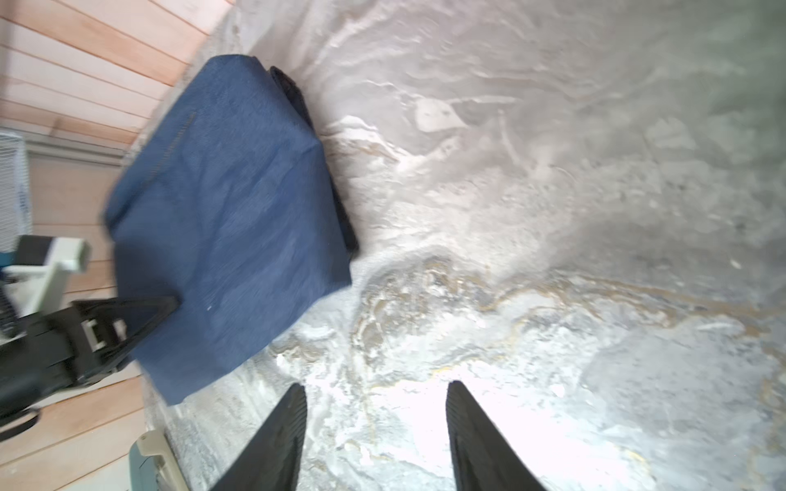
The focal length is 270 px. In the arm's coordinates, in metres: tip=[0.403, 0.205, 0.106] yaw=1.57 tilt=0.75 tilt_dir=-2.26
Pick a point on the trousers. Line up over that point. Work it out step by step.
Trousers: at (230, 221)
Where the gripper would land: (467, 328)
Gap right in the picture ≈ -0.199 m
Gap up in the picture ≈ 0.065 m
Picture right, in the arm's axes = (cos(yaw), sin(yaw)) = (cos(1.57), sin(1.57)) = (0.001, 1.000)
Picture up, in the arm's axes = (-sin(yaw), cos(yaw)) = (-1.000, 0.001)
Move = gap right · picture right + gap up · picture up = -0.199 · (0.001, 1.000) + 0.065 · (-1.000, 0.001) = (-0.065, -0.199) m
Goal = tip + move = (0.403, 0.205) + (-0.065, -0.199) = (0.338, 0.006) m
Length of the move = √((-0.065)² + (-0.199)²) = 0.209 m
Lined up to begin with (within 0.02 m)? 0.209 ≥ 0.02, so no
